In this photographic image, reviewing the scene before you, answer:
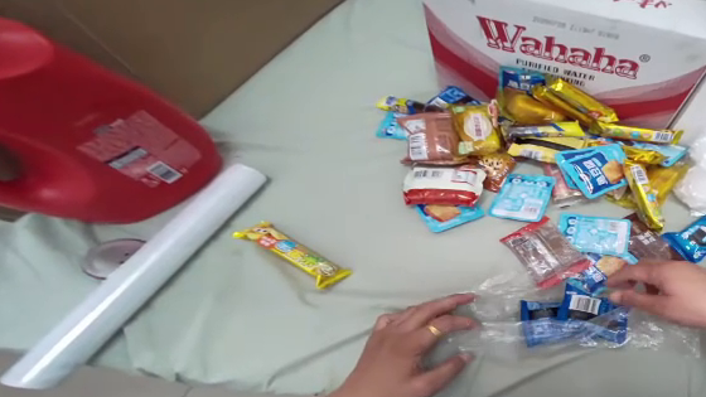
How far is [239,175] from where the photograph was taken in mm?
564

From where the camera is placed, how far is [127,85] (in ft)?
1.669

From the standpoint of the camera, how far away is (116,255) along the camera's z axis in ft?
1.860

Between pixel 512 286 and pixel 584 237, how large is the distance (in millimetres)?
122

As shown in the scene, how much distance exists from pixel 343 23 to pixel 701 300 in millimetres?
740

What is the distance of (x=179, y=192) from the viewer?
0.585 metres

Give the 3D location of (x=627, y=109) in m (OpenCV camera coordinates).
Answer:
(0.338, -0.170, 0.467)

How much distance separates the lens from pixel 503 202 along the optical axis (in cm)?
47.9

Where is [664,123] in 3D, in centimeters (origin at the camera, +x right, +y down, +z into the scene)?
(39.4, -15.3, 45.6)

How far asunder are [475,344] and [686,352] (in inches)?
8.75

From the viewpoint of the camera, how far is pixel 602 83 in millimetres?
452

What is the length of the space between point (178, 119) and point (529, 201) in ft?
1.217

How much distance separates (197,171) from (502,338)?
41.5cm

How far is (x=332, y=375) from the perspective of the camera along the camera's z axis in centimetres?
42.5

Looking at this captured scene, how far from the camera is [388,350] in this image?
1.168 feet

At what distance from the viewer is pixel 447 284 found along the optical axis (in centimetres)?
44.6

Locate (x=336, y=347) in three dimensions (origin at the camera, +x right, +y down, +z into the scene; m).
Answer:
(-0.021, 0.196, 0.436)
